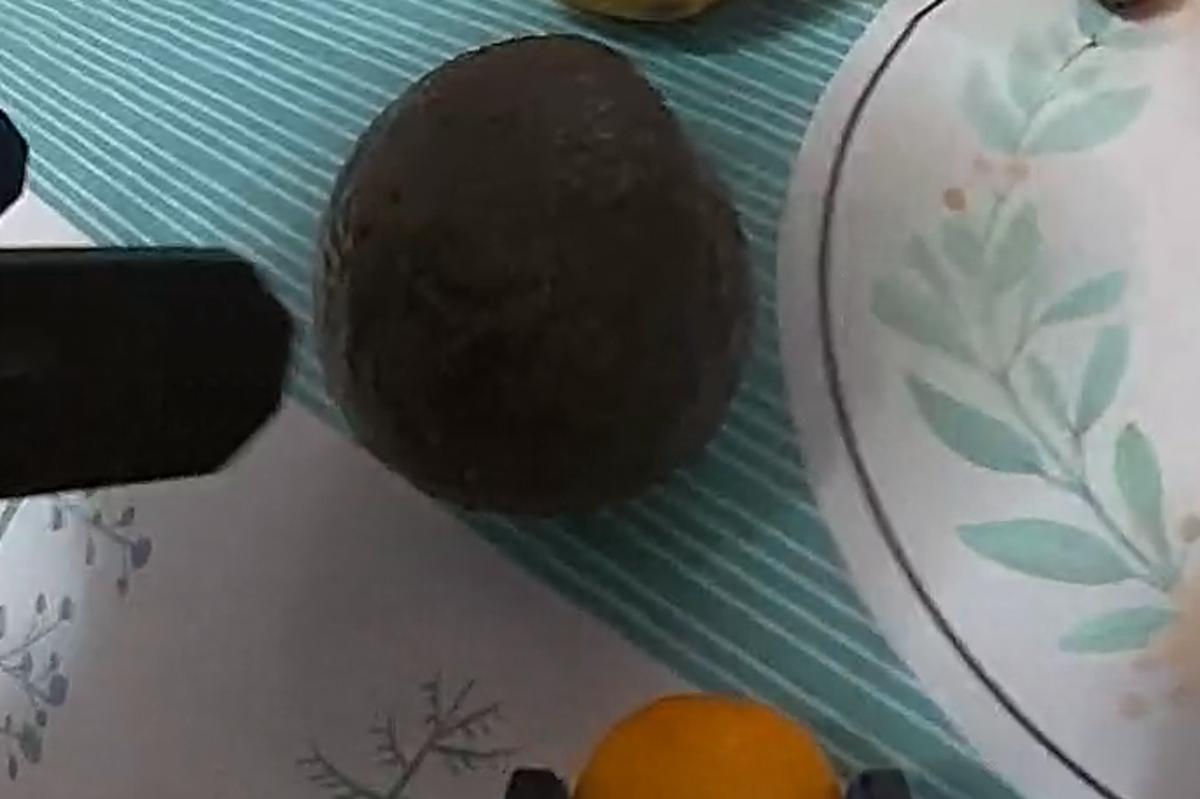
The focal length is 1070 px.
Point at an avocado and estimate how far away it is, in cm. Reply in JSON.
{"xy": [530, 308], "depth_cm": 11.0}
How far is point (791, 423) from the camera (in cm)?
15.5
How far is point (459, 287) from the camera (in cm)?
11.0
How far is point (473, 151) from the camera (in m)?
0.113
